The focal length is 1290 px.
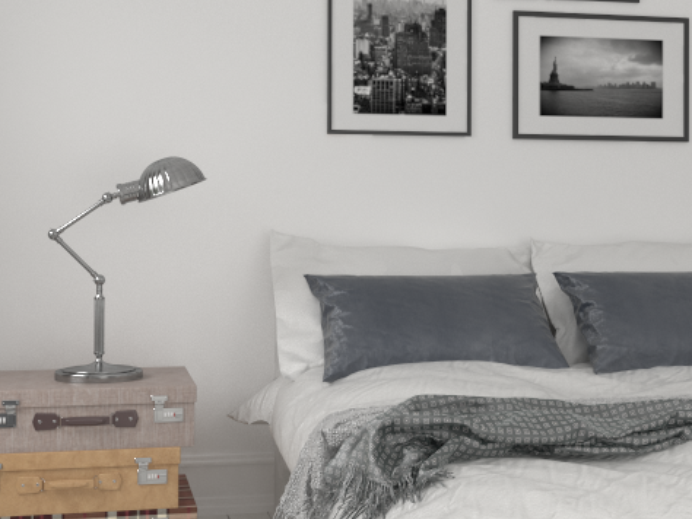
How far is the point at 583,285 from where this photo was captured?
4.45 m

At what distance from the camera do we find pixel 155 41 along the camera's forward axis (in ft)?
15.1

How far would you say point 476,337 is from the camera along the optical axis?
13.6ft

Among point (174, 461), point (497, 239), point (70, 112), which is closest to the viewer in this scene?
point (174, 461)

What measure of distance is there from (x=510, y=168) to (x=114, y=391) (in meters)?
1.78

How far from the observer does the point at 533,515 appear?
8.36 ft

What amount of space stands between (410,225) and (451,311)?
0.67 metres

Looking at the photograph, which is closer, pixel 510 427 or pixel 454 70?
pixel 510 427

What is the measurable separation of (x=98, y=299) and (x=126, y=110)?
81cm

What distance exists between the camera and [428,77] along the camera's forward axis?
4.78 meters

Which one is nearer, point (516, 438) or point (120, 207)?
point (516, 438)

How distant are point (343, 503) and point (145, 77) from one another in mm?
2149

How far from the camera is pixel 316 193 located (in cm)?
473

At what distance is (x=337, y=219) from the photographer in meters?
4.74

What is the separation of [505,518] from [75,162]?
99.9 inches

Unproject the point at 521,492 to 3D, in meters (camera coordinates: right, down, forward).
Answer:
(0.35, 0.47, 2.60)

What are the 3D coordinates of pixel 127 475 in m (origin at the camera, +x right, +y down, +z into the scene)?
(-0.65, 0.64, 3.93)

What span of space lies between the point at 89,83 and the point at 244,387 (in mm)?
1207

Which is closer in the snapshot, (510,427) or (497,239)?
(510,427)

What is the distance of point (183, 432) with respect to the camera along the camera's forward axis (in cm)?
395

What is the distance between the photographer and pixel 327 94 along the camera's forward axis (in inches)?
185

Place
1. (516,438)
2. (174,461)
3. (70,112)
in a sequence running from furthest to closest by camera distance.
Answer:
1. (70,112)
2. (174,461)
3. (516,438)

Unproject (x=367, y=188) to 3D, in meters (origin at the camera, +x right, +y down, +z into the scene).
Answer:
(0.08, -0.26, 4.76)
